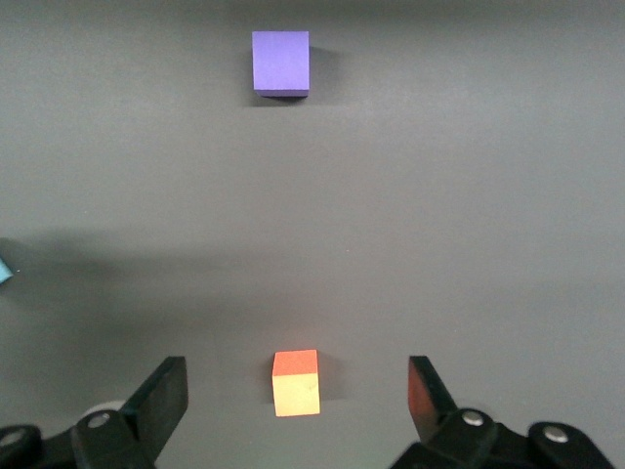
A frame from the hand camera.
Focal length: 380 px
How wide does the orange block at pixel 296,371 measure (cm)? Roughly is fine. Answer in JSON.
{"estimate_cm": 6}
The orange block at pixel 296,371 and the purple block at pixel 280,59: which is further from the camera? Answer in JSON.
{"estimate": "orange block"}
